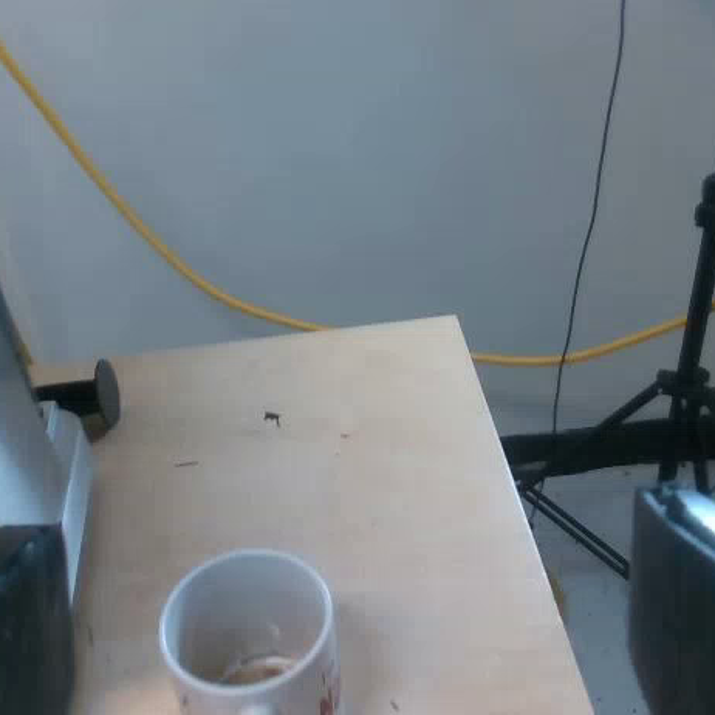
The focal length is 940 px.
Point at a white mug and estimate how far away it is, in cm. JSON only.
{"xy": [246, 630], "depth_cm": 49.0}
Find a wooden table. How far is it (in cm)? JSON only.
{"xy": [347, 437], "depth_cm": 67.0}
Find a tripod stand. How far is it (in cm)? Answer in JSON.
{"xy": [695, 375], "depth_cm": 117.4}
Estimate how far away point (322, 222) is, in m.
1.177
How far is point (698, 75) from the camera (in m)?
1.100
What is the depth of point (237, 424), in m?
0.690
